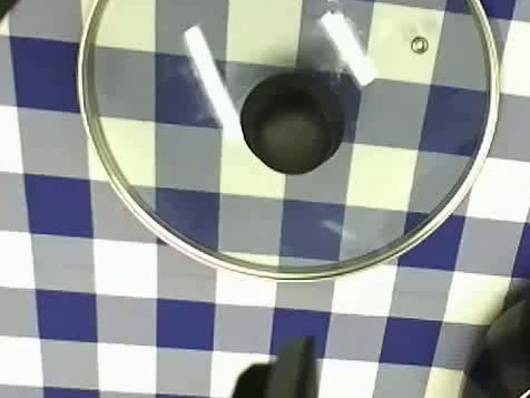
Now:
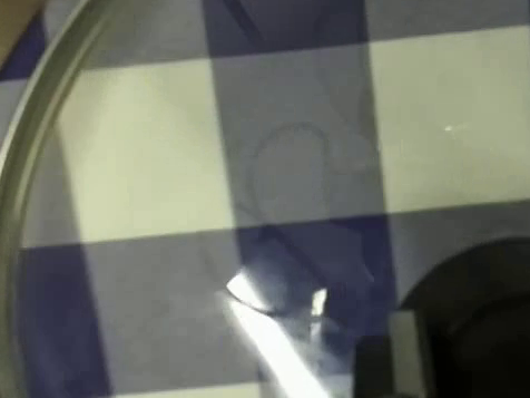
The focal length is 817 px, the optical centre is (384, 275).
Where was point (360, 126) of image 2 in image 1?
[220, 19]
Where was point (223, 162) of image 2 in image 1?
[155, 21]
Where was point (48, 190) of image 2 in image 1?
[69, 15]
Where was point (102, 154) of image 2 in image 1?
[98, 5]
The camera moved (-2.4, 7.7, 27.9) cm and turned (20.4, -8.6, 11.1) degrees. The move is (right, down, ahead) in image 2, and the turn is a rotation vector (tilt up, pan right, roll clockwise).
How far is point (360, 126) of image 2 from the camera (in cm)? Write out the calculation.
Same point in image 1: (220, 19)
Lens distortion: small
With the camera's turn undone = (220, 19) rotated by (-20.4, 8.6, -11.1) degrees = (333, 341)
Parallax in y = 341 - 126 = 215 px
Pixels from centre = 341 - 275 = 66 px
Depth = (focal length * move down - pixels from centre * move ahead) / parallax = (817 * 7.7 - 66 * 27.9) / 215 = (6290.9 - 1841.4) / 215 = 4449.5 / 215 = 20.7 cm
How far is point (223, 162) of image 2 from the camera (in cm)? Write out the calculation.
Same point in image 1: (155, 21)
Lens distortion: small
With the camera's turn undone = (155, 21) rotated by (-20.4, 8.6, -11.1) degrees = (275, 355)
Parallax in y = 355 - 162 = 193 px
Pixels from centre = 355 - 275 = 80 px
Depth = (focal length * move down - pixels from centre * move ahead) / parallax = (817 * 7.7 - 80 * 27.9) / 193 = (6290.9 - 2232) / 193 = 4058.9 / 193 = 21.0 cm
